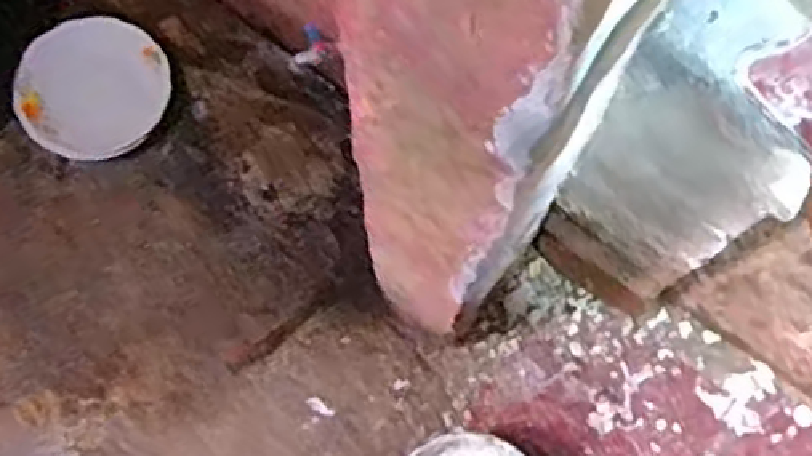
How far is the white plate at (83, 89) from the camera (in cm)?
137.5
